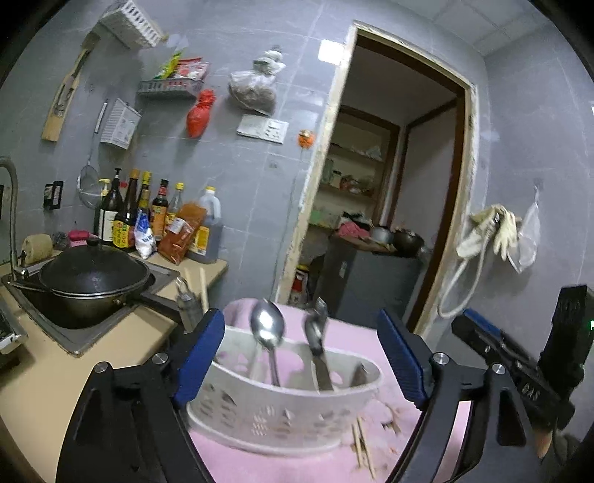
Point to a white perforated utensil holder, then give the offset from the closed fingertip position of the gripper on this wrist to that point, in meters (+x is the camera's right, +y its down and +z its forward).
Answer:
(290, 405), offset (-0.007, 0.091, 0.025)

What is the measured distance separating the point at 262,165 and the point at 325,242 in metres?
1.47

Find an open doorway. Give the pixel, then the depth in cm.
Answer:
(386,208), 200.7 cm

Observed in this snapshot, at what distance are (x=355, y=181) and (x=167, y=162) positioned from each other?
176.2 centimetres

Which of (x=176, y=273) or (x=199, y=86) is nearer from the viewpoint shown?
(x=176, y=273)

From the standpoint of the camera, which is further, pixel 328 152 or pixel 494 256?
pixel 328 152

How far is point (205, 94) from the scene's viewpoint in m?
0.64

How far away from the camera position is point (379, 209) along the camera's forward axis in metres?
2.03

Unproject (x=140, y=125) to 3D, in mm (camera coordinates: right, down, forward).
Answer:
(-664, -525, 675)

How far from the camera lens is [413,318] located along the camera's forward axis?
1052 mm

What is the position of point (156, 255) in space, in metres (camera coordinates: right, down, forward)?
(-0.471, 0.015, 0.653)

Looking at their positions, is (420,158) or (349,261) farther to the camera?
(420,158)

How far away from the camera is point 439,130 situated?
4.233 ft

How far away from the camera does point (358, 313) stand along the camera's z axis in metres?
1.31

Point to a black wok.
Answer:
(93,279)

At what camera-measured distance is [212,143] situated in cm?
73.2

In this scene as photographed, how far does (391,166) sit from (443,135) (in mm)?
735

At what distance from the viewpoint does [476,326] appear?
0.13 meters

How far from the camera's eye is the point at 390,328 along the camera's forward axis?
100 mm

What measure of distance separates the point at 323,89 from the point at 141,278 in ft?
2.87
